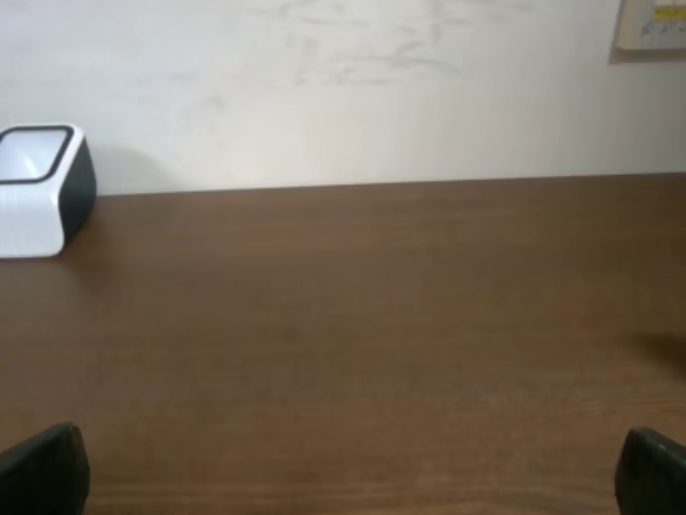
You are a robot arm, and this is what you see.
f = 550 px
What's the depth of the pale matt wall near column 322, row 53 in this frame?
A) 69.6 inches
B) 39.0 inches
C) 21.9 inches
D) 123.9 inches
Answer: C) 21.9 inches
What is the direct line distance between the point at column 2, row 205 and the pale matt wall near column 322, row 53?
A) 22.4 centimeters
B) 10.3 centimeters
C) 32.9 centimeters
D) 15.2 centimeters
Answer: C) 32.9 centimeters
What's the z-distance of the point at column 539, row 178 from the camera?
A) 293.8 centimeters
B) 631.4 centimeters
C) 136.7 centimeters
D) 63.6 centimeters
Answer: D) 63.6 centimeters
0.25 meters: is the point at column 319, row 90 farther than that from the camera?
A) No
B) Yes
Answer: B) Yes
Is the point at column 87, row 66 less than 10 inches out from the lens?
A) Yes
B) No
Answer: B) No
